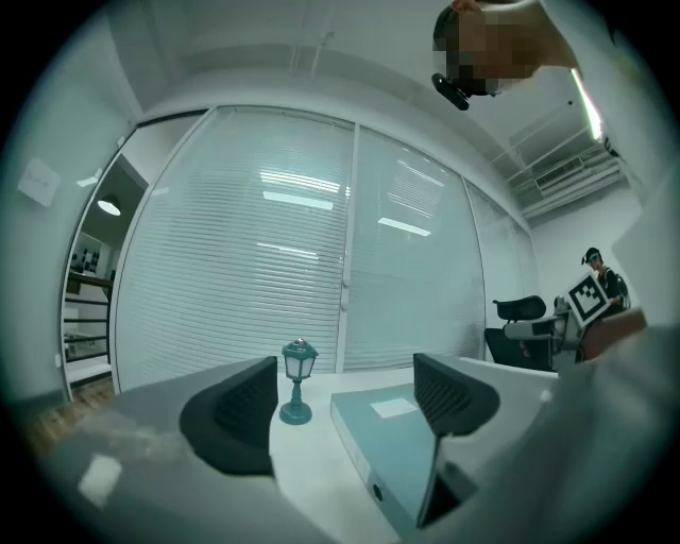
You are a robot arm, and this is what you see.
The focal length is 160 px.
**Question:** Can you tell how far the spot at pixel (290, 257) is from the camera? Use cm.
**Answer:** Depth: 62.1 cm.

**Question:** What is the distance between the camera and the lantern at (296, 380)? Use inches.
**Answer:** I'd estimate 11.5 in.

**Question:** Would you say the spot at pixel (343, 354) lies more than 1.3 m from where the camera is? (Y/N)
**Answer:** N

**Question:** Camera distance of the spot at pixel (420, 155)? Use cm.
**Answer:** It's roughly 101.4 cm from the lens.

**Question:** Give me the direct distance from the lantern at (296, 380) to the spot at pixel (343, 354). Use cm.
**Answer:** That's roughly 32.9 cm.

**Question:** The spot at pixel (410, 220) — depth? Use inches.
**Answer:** Maybe 32.8 in.

